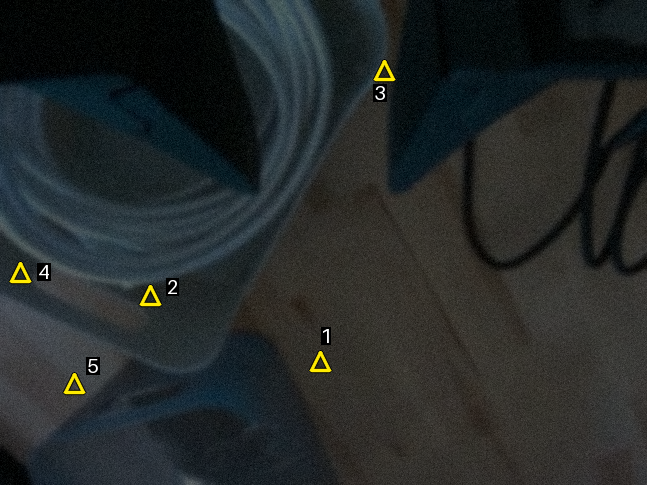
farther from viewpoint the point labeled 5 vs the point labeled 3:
point labeled 5
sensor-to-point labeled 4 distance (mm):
223
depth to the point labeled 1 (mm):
313
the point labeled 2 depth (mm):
251
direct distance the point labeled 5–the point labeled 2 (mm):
144
